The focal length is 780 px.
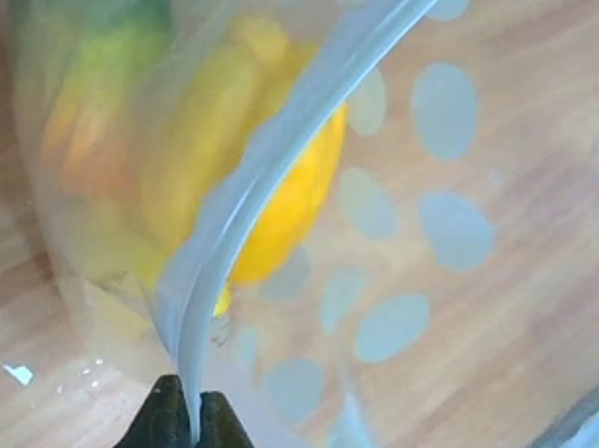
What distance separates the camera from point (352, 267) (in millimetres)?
461

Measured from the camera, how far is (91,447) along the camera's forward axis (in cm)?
36.2

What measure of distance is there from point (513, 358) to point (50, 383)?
12.63 inches

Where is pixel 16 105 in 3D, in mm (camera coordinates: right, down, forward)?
(-131, -55, 350)

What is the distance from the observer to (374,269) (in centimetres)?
47.0

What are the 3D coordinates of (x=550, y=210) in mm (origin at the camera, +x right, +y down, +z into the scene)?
(171, -8, 564)

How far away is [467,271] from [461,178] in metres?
0.060

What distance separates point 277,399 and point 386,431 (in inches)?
3.30

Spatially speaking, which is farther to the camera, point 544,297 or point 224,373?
point 544,297

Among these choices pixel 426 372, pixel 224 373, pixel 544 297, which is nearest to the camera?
pixel 224 373

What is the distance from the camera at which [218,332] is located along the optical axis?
0.407 metres

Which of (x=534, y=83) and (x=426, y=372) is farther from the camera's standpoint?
(x=534, y=83)

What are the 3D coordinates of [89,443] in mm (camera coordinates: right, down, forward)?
(-102, 107, 362)

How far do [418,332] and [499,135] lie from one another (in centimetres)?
14.5

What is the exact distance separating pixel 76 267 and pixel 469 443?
295 mm

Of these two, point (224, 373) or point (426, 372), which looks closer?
point (224, 373)

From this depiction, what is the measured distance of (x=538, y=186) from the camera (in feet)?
1.829

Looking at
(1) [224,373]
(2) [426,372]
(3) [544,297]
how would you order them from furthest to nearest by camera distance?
(3) [544,297], (2) [426,372], (1) [224,373]

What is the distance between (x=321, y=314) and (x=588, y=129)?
26.8 cm

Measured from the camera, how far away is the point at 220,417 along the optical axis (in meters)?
0.119

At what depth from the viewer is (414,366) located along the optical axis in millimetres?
486

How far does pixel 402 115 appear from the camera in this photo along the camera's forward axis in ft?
1.601

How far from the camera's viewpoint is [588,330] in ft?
1.918
